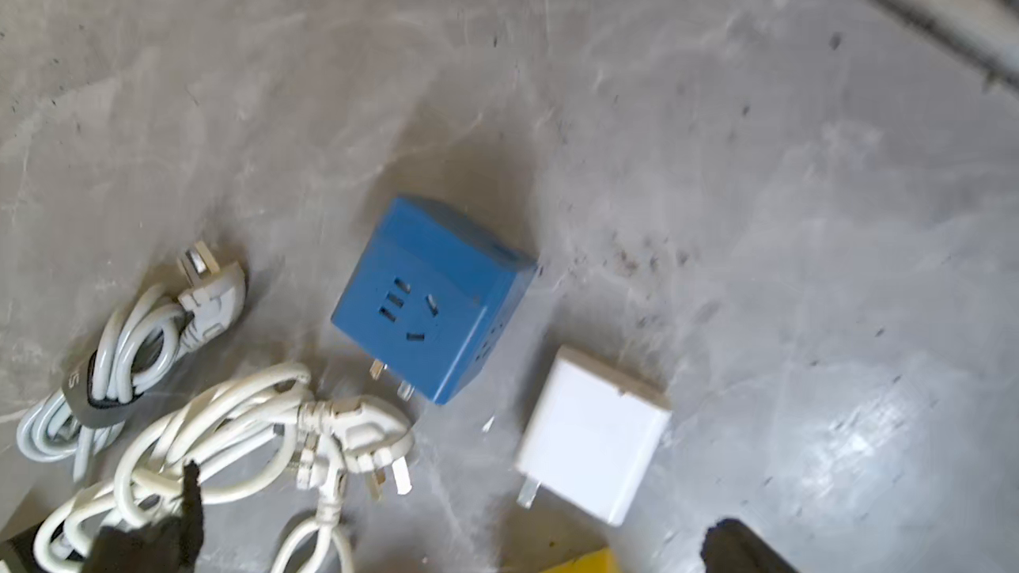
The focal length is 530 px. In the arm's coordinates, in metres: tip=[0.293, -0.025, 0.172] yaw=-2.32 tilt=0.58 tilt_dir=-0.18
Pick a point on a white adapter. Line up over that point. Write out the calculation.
White adapter: pixel (599, 420)
Going straight down, the gripper lands at: (547, 380)
Offset right in the picture ≈ 0.021 m
Offset up in the picture ≈ -0.013 m
Picture right, in the arm's axes = (cos(yaw), sin(yaw)) = (cos(-2.32), sin(-2.32)) = (-0.681, -0.732)
Picture up, in the arm's axes = (-sin(yaw), cos(yaw)) = (0.732, -0.681)
Move = offset right × picture right + offset up × picture up = 0.021 × (-0.681, -0.732) + (-0.013) × (0.732, -0.681) = (-0.024, -0.007) m
Target = tip + move = (0.293, -0.025) + (-0.024, -0.007) = (0.269, -0.032) m
Distance to move = √((-0.024)² + (-0.007)²) = 0.025 m
Lined up before moving (within 0.02 m)? 0.025 ≥ 0.02, so no
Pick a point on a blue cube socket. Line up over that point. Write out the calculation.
Blue cube socket: pixel (435, 288)
Going straight down, the gripper lands at: (547, 380)
Offset right in the picture ≈ -0.039 m
Offset up in the picture ≈ 0.037 m
Picture right, in the arm's axes = (cos(yaw), sin(yaw)) = (cos(-2.32), sin(-2.32)) = (-0.681, -0.732)
Picture up, in the arm's axes = (-sin(yaw), cos(yaw)) = (0.732, -0.681)
Move = offset right × picture right + offset up × picture up = -0.039 × (-0.681, -0.732) + 0.037 × (0.732, -0.681) = (0.054, 0.003) m
Target = tip + move = (0.293, -0.025) + (0.054, 0.003) = (0.347, -0.022) m
Distance to move = √(0.054² + 0.003²) = 0.054 m
Lined up before moving (within 0.02 m)? 0.054 ≥ 0.02, so no
